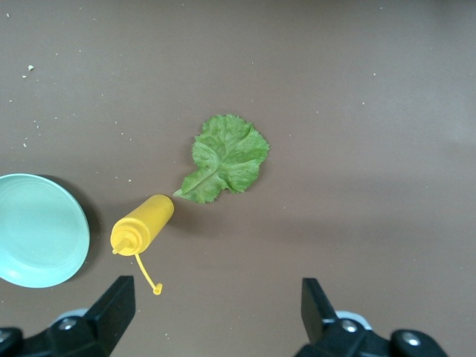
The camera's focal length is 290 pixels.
Operator: Could a parallel gripper set to 200 mm close around the ruffled green lettuce leaf at (224,157)?
Robot: yes
Operator: how far is it the mint-green plate at (37,230) to the ruffled green lettuce leaf at (224,157)
Report lengths in mm.
Robot: roughly 350 mm
Operator: Out of the fallen yellow squeeze bottle at (142,224) and the mint-green plate at (37,230), which is closer in?
Robot: The fallen yellow squeeze bottle, by the look of it.
